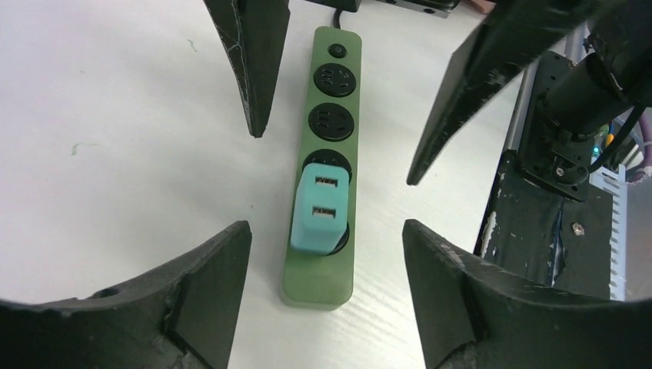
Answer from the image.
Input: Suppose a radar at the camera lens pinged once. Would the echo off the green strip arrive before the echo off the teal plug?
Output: no
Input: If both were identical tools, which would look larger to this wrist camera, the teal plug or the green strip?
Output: the teal plug
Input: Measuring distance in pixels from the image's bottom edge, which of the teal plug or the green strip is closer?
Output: the teal plug
